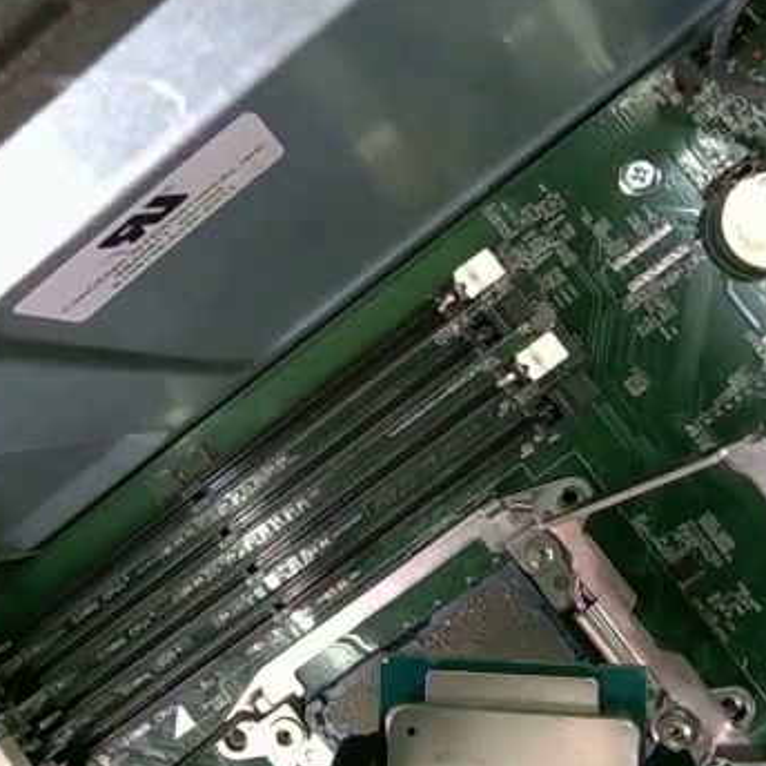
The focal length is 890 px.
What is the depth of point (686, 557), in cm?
18.7
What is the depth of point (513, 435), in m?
0.19
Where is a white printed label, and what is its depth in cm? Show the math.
Position in the image: (243, 148)
Edges: (43, 317), (268, 129)
Size in pixels = √((268 − 43)² + (317 − 129)²) = 293 px
Physical size ≈ 3.0 cm
Depth = focal length × physical size / size in pixels = 890 × 3.0 / 293 = 9.1 cm
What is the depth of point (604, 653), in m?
0.18
